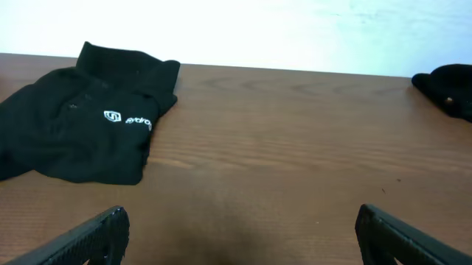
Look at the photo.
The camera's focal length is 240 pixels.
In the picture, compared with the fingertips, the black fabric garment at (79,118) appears higher.
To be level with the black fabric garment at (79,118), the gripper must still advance 23 centimetres.
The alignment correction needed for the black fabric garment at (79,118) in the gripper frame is 22 centimetres to the left and 5 centimetres down.
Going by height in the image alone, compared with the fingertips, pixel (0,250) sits lower.
